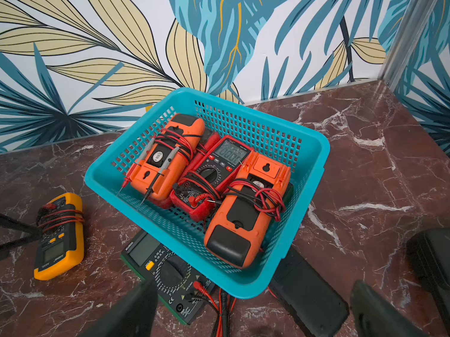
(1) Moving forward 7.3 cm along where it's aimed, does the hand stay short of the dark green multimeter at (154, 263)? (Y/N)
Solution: Y
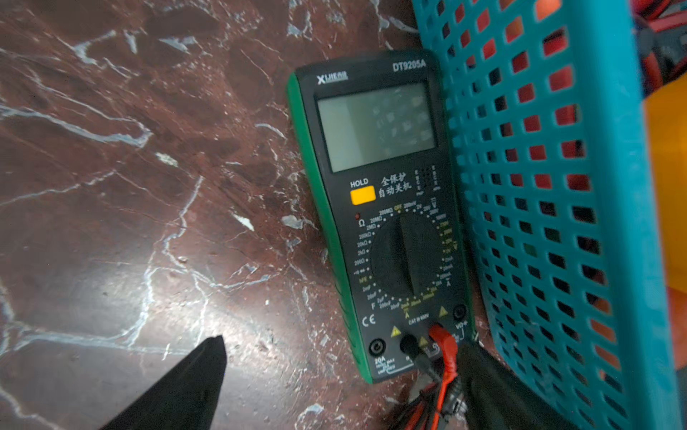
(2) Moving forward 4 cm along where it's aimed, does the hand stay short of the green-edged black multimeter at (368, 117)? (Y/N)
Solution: Y
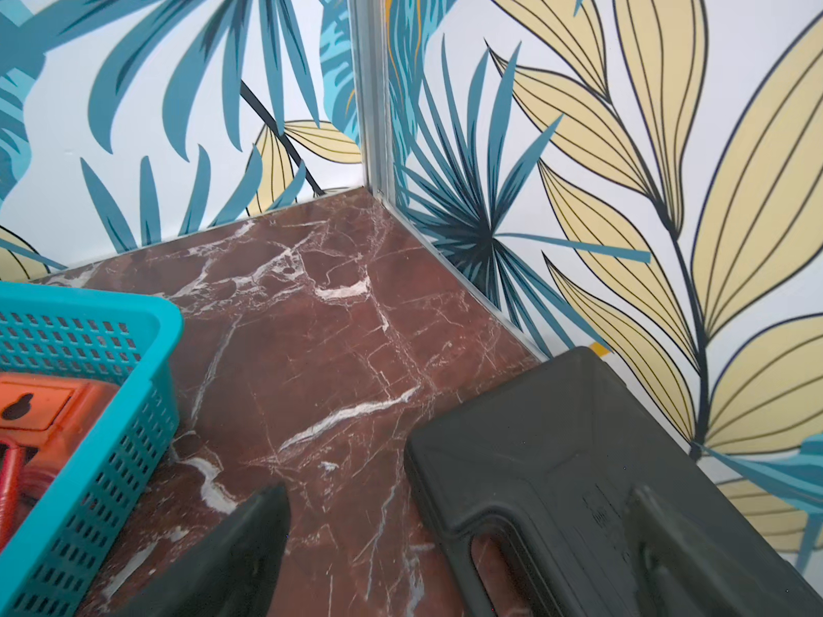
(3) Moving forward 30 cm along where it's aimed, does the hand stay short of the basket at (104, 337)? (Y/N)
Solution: N
